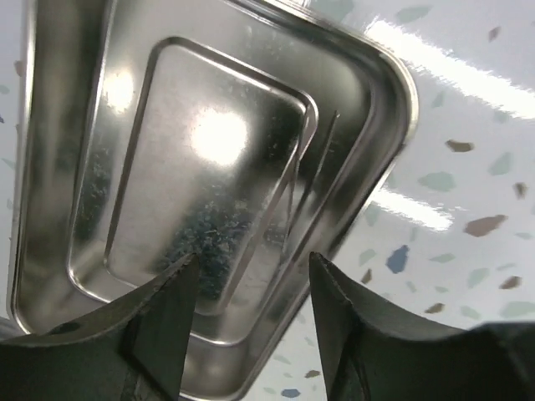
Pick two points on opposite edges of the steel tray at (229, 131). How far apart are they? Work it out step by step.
Physical span ≈ 19.2 cm
Edge pixels: (18, 184), (361, 209)
Span in the image = √((361 - 18)² + (209 - 184)²) = 344 px
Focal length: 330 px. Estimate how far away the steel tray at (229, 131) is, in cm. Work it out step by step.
Depth = focal length · physical span / span in the image = 330 · 19.2 / 344 = 18.4 cm
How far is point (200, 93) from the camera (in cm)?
17.5
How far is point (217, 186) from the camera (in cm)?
19.7
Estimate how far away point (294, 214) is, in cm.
20.0
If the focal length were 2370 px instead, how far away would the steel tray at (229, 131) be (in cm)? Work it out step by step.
Depth = focal length · physical span / span in the image = 2370 · 19.2 / 344 = 132.3 cm
